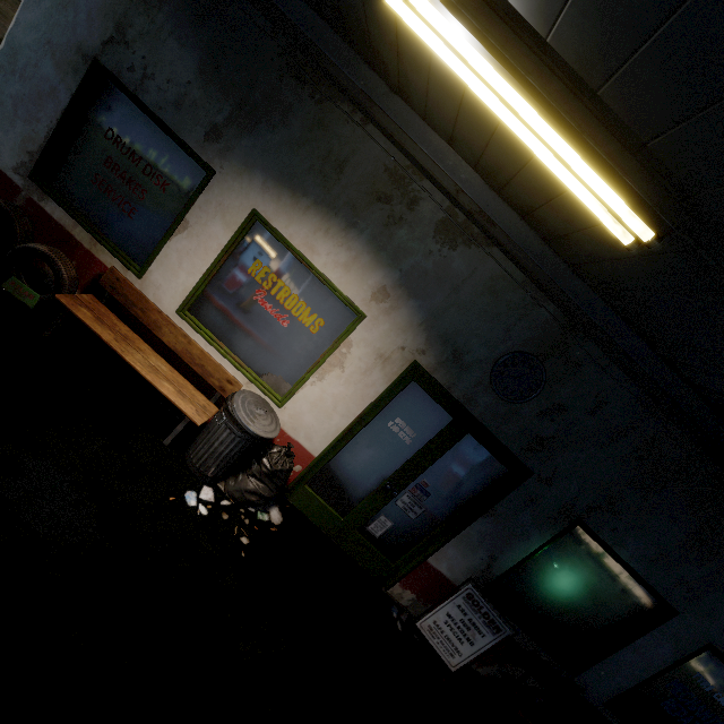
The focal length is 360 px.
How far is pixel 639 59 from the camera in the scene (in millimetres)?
1380

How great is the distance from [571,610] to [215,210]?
6.56 metres

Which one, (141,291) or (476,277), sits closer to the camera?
(476,277)

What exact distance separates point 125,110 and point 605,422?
21.0 feet

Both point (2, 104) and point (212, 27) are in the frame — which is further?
point (2, 104)

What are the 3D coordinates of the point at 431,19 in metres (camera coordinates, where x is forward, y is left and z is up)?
(1.78, -0.34, 1.68)

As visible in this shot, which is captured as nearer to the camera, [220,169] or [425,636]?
[220,169]

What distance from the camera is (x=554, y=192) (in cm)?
266

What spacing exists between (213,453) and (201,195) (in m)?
2.89

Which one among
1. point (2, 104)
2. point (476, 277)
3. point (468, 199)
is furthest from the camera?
point (2, 104)

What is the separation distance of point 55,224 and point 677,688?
974 cm

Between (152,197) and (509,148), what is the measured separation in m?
3.87

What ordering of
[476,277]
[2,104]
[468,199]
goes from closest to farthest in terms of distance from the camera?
[468,199], [476,277], [2,104]

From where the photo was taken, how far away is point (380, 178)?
3811mm

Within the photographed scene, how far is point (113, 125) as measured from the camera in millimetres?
4098

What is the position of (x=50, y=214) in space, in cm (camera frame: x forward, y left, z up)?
(436, 375, 178)

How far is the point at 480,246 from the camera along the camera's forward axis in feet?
12.5

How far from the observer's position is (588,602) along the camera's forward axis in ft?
15.0

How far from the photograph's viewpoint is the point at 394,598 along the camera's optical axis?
4875mm

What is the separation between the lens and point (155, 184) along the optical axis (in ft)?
13.7

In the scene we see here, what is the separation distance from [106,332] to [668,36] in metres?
4.84

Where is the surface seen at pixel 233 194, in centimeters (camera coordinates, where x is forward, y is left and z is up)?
(404, 143, 187)

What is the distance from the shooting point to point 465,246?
3844mm
